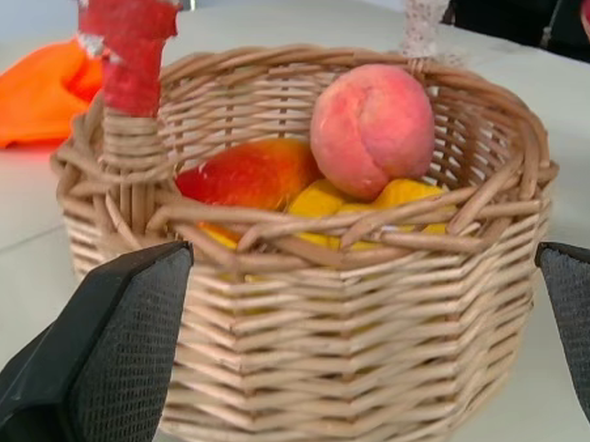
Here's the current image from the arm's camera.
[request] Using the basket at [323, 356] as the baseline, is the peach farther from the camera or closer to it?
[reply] farther
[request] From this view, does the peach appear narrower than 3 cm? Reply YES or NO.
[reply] NO
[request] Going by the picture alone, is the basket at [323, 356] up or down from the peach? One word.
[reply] down
